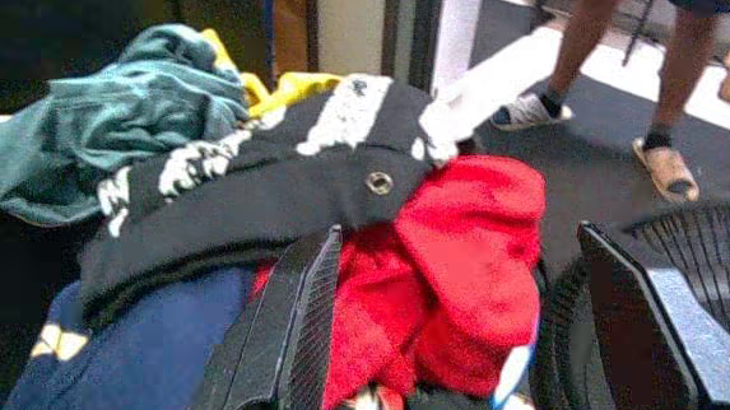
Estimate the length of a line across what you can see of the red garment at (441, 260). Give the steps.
Physical size ≈ 14.2 cm
Edge pixels: (427, 382), (454, 160)
Apparent size = √((454 - 427)² + (382 - 160)²) = 224 px
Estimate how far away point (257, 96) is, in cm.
43.0
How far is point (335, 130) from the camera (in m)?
0.32
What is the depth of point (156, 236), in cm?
26.9
